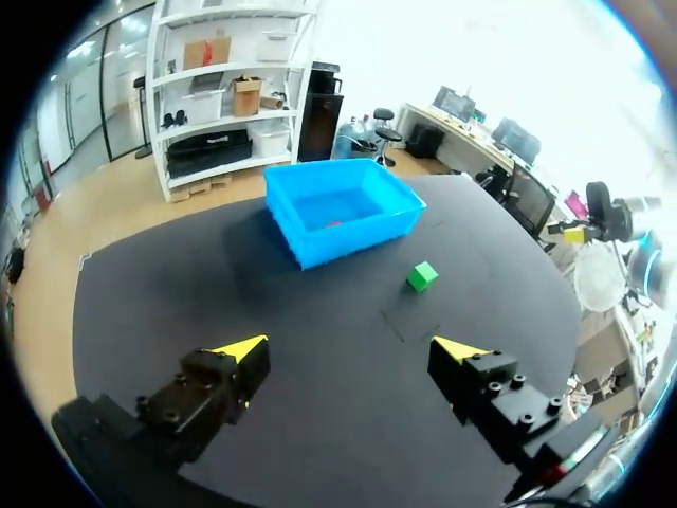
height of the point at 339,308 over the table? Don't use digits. zero millimetres
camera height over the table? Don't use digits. two hundred forty-nine millimetres
